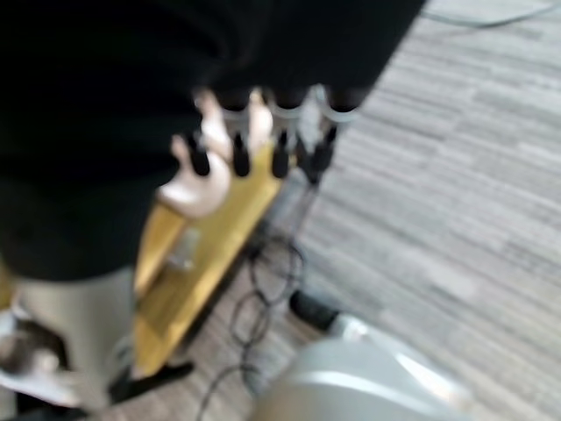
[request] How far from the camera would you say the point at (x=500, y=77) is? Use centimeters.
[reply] about 57.9 centimeters
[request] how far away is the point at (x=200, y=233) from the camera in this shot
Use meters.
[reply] about 0.615 meters
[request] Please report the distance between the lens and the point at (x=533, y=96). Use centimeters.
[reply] about 54.7 centimeters
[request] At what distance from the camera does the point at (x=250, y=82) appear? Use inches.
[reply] about 3.1 inches
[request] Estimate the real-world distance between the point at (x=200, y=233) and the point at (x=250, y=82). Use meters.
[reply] about 0.559 meters
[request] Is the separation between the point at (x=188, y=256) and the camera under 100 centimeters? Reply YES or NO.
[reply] YES
